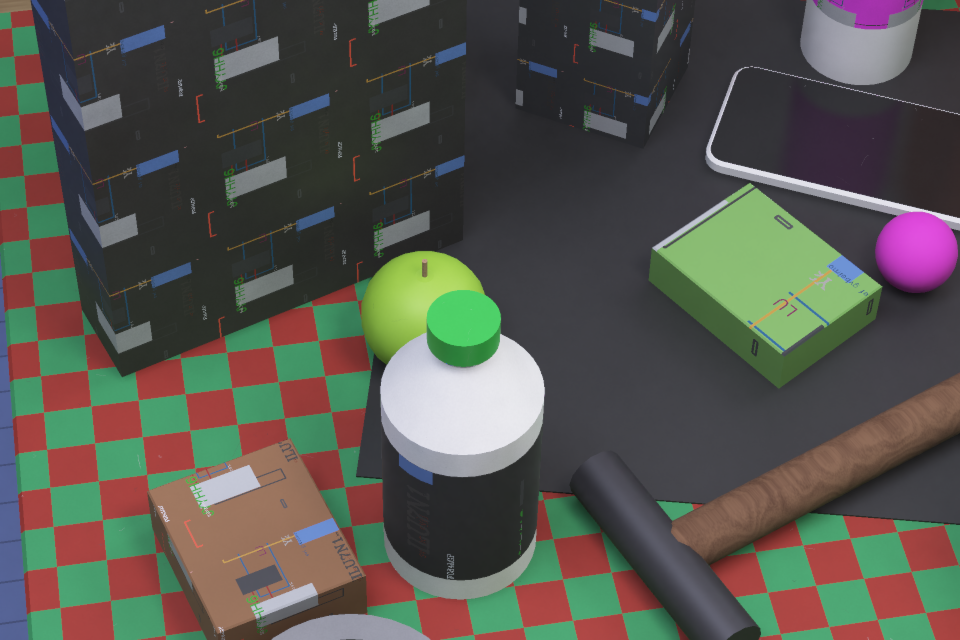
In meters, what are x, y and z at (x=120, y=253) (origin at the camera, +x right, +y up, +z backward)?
(-0.161, 0.030, -1.103)

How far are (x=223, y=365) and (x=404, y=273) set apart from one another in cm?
10.3

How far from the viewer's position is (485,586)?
1083mm

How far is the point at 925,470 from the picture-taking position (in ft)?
3.733

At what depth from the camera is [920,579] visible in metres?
1.100

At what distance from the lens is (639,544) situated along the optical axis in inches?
42.55

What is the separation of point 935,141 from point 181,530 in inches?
17.74

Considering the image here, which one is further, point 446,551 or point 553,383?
point 553,383

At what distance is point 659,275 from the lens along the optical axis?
119.9cm

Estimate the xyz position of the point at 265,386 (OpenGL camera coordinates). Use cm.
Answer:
(-10.2, -3.2, -116.5)

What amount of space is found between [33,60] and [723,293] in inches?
15.66

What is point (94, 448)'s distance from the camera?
3.740 feet

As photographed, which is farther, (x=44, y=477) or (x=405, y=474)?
(x=44, y=477)

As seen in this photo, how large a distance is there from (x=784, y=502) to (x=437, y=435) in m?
0.182

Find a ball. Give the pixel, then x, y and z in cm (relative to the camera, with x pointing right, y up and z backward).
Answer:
(916, 252), at (20.9, 3.2, -117.9)

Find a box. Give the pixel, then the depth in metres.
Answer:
(764, 284), 1.176 metres

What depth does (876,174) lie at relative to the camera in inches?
49.15

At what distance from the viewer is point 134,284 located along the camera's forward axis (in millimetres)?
1123

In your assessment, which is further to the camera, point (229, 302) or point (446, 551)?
point (229, 302)
